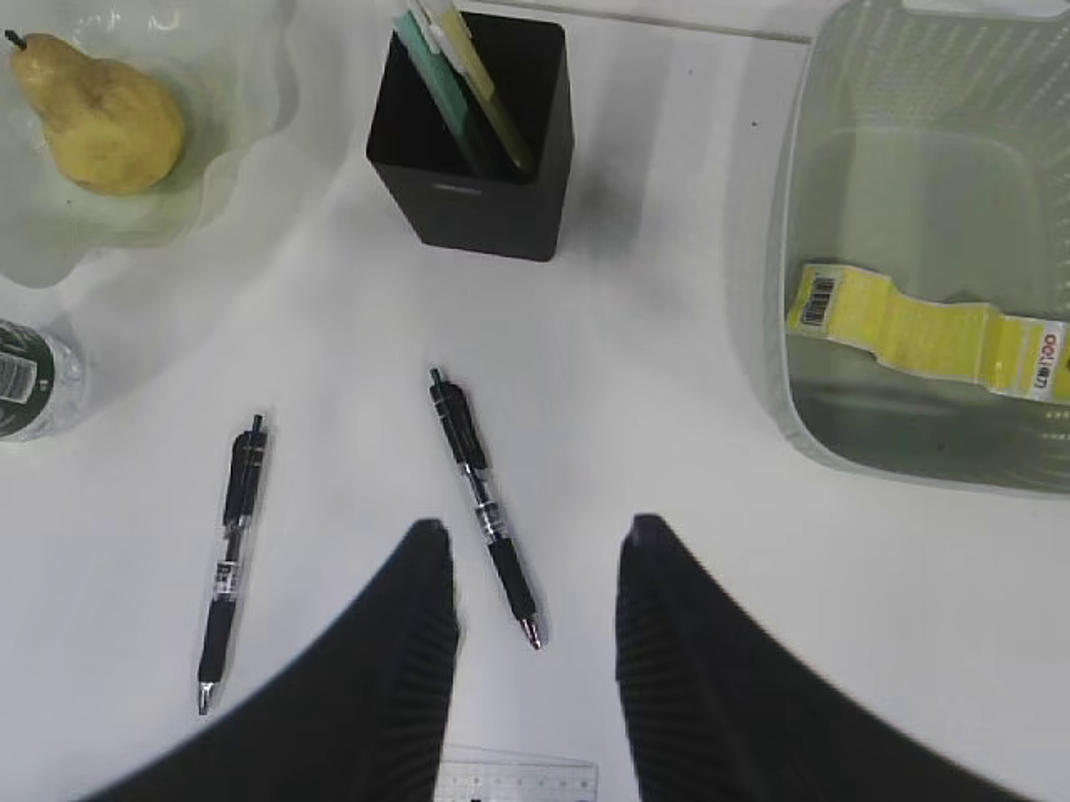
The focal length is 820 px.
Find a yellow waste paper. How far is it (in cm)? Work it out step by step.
Location: (845, 304)
Edges: (924, 377), (943, 304)
Size in the image = √((943 − 924)² + (377 − 304)²) = 75 px
Physical size ≈ 3.7 cm
Depth = focal length × physical size / size in the image = 820 × 3.7 / 75 = 40.5 cm
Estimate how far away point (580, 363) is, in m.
0.425
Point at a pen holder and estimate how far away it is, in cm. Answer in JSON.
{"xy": [458, 209], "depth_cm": 37.8}
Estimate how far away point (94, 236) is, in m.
0.457
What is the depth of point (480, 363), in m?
0.431
